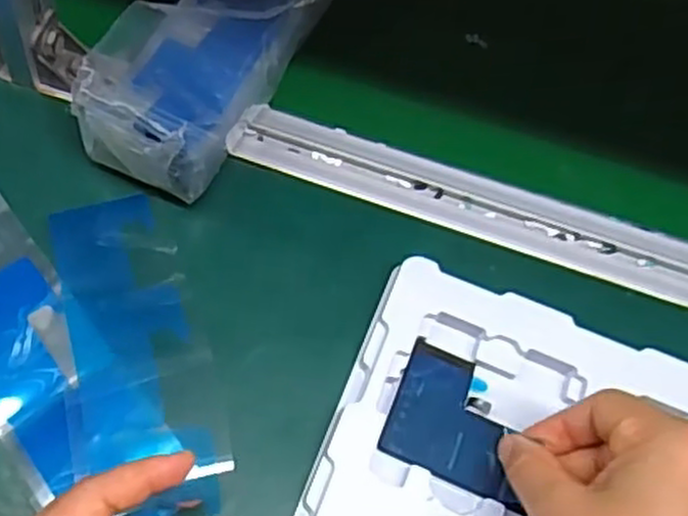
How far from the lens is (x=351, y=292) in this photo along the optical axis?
0.408 metres

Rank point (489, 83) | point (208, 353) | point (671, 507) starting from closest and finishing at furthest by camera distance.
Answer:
point (671, 507)
point (208, 353)
point (489, 83)

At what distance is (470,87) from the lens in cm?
57.8

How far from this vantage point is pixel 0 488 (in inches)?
12.76

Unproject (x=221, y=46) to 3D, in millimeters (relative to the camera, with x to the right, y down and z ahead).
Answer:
(-69, -118, 428)

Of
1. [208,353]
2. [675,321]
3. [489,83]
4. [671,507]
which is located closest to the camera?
[671,507]

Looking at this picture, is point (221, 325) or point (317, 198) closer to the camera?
point (221, 325)

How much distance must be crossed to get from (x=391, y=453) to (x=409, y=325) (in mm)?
64

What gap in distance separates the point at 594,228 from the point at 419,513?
0.203 meters

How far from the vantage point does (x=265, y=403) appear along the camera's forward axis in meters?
0.368

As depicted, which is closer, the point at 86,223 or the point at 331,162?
the point at 86,223

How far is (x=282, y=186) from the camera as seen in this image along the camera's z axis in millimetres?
434

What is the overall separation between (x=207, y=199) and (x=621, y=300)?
8.80 inches

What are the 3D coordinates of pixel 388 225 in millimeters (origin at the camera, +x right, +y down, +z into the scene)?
(23, -18, 435)

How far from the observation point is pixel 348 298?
0.406 metres

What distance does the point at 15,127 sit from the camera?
41.6cm

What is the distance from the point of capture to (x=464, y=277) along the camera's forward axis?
0.409m

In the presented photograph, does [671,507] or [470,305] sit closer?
[671,507]

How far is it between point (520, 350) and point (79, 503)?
0.226 metres

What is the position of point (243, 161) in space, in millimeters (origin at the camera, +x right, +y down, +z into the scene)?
(-57, -54, 432)

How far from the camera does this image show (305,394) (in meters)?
0.375

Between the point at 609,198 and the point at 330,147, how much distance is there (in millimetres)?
235
